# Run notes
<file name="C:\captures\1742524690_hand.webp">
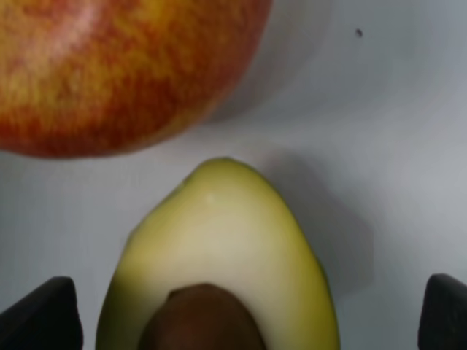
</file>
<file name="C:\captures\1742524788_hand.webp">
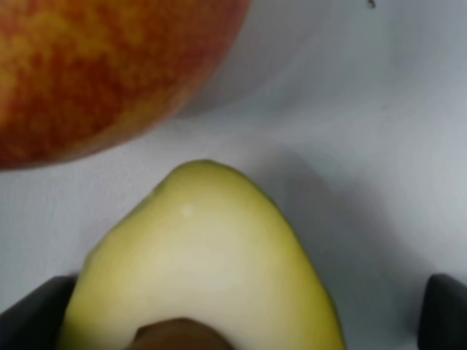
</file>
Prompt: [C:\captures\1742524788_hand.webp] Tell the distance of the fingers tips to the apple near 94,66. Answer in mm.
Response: 86 mm from the fingertips.

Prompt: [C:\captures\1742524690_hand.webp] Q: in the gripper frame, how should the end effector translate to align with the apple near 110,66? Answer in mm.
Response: 24 mm to the left and 64 mm up to line up with the apple near 110,66.

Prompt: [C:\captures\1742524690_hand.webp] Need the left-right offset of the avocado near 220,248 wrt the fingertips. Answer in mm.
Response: I'd say 8 mm to the left.

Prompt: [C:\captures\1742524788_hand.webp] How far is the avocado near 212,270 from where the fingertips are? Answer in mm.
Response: Close to 32 mm.

